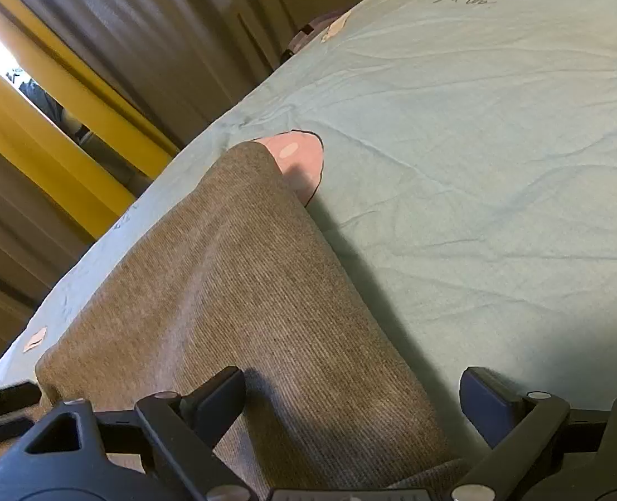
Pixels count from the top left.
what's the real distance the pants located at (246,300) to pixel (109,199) Around 1093 mm
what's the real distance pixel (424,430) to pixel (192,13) Around 1132 mm
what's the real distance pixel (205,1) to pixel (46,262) Around 873 mm
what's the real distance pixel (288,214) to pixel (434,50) Around 194 mm
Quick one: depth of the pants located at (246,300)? Around 162 mm
